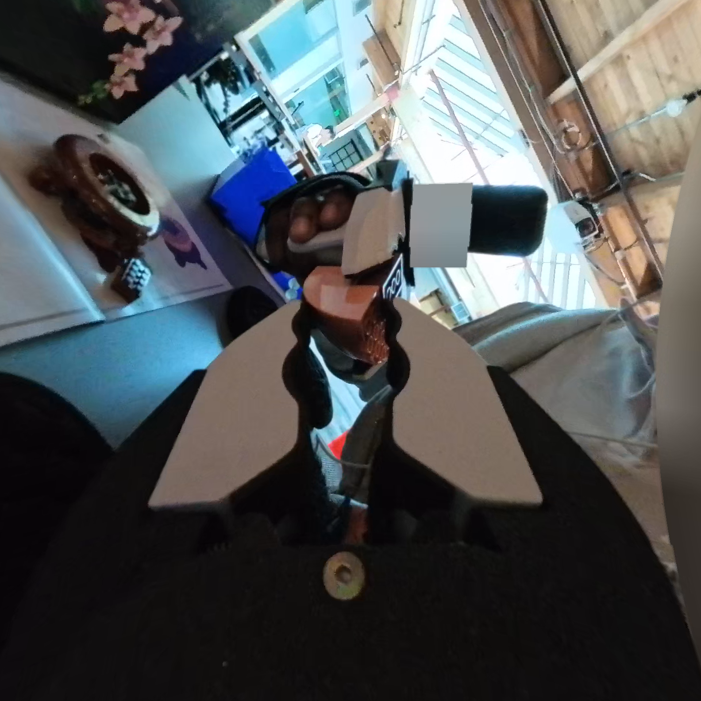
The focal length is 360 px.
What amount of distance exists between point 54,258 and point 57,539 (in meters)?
0.191

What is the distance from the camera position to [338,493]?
26.4cm

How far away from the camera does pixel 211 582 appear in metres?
0.051

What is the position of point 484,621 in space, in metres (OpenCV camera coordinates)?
(0.017, 0.034, 0.048)

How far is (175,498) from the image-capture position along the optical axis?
65 millimetres

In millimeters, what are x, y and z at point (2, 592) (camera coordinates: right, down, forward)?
(-101, 70, 107)

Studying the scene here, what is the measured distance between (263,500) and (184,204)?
16.42 inches

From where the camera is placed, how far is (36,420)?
13.5cm

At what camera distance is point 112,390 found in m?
0.192

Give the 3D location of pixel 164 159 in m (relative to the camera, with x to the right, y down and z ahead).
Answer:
(-0.220, -0.228, 0.403)

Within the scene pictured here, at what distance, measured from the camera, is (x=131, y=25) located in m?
0.244

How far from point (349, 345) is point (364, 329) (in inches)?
0.41

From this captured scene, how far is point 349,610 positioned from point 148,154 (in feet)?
1.517

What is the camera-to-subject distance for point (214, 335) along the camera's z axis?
0.314 metres

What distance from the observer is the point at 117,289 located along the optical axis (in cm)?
22.5

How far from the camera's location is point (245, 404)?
3.29 inches

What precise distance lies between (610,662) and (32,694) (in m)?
0.069
